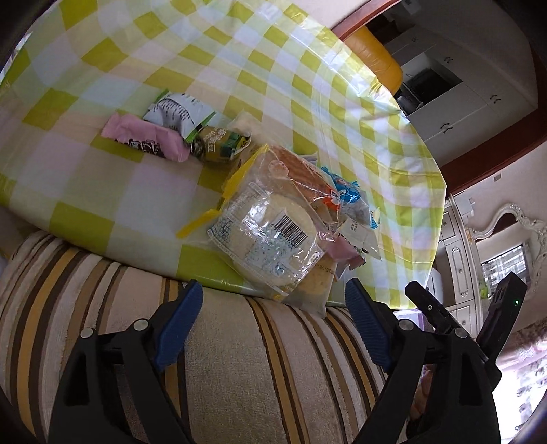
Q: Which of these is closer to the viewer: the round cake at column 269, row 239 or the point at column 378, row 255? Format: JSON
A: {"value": "round cake at column 269, row 239"}
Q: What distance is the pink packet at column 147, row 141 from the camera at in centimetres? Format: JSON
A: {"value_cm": 14.4}
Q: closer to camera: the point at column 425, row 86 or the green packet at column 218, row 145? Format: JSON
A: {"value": "green packet at column 218, row 145"}
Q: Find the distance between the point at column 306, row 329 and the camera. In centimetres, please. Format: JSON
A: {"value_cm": 15.8}
